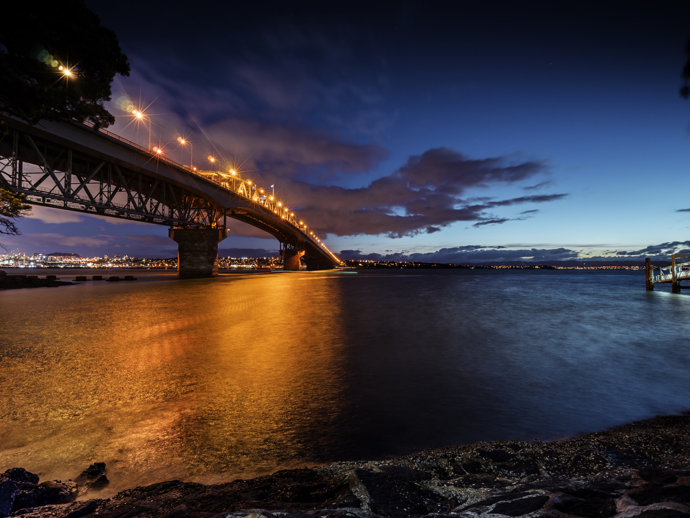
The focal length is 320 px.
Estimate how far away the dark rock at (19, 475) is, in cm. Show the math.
Endpoints: (5, 472), (39, 477)
Real size ≈ 38.0 cm
Size in pixels = √((39 − 5)² + (477 − 472)²) = 34 px
Distance = focal length × real size / size in pixels = 320 × 38.0 / 34 = 357.6 cm
